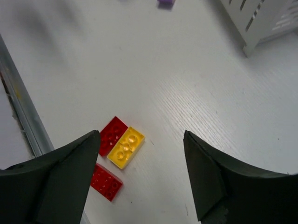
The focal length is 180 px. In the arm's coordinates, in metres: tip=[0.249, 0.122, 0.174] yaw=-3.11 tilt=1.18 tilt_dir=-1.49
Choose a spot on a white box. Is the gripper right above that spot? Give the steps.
White box: at (261, 19)
Where the gripper would land: (157, 153)
Gap right in the image ≈ 0.158 m
Gap up in the image ≈ 0.179 m
Image right, in the arm's axes = (cos(yaw), sin(yaw)) = (cos(-3.11), sin(-3.11)) = (-1.000, -0.032)
Image up, in the arm's axes = (-sin(yaw), cos(yaw)) = (0.032, -1.000)
Move = gap right × image right + gap up × image up = 0.158 × (-1.000, -0.032) + 0.179 × (0.032, -1.000) = (-0.152, -0.184) m
Target = tip + move = (0.249, 0.122) + (-0.152, -0.184) = (0.097, -0.062) m
Distance to move = √((-0.152)² + (-0.184)²) = 0.239 m
Lined up (within 0.02 m)? 0.239 ≥ 0.02, so no
